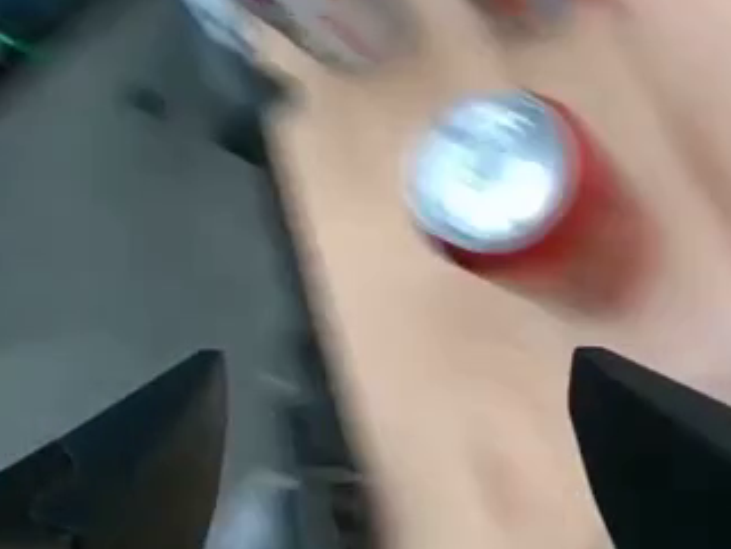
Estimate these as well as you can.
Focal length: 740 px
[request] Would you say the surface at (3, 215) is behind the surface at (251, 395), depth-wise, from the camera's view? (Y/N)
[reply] Y
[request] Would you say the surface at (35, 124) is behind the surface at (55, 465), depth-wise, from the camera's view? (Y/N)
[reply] Y
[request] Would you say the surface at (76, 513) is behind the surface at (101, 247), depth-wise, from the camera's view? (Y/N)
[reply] N
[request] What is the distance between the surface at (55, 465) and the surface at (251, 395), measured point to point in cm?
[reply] It comes to 142cm.
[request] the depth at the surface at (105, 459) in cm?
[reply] Estimated at 7cm.
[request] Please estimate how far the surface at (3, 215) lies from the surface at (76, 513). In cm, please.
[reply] My estimate is 221cm.
